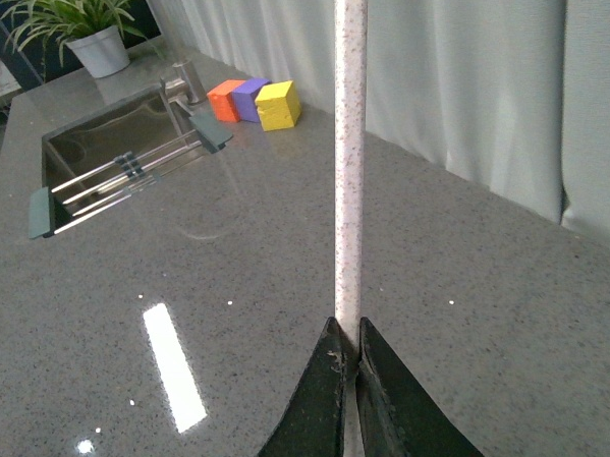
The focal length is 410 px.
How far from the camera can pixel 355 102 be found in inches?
3.17

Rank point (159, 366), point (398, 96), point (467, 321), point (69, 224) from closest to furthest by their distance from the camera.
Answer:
point (467, 321)
point (159, 366)
point (398, 96)
point (69, 224)

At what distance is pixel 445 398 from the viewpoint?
0.304m

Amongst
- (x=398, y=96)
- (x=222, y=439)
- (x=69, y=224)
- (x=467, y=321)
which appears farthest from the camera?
(x=69, y=224)

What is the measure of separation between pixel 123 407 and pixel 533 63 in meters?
0.473

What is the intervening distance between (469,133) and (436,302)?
0.204 m

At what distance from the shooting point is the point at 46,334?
0.478m

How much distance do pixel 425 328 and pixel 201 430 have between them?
211mm

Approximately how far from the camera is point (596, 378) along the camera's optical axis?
0.287 metres

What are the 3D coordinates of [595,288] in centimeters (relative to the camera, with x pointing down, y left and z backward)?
(5.1, -24.7, -34.1)

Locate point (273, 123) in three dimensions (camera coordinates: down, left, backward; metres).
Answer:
(-0.184, 0.055, -0.717)

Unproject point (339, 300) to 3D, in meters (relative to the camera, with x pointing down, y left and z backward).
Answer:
(0.016, -0.008, -0.092)

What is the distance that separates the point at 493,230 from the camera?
0.422 m

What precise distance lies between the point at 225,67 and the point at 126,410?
0.928 m

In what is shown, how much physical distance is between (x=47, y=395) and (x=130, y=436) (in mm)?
127

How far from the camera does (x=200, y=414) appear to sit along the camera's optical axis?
0.345 meters

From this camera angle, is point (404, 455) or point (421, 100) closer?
point (404, 455)

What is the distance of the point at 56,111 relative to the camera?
3.982 ft

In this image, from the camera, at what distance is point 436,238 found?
0.434 m

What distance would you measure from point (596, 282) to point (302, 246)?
0.287 metres

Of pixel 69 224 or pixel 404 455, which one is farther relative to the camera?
pixel 69 224

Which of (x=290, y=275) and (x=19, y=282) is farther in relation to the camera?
(x=19, y=282)

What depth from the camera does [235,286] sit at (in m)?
0.456
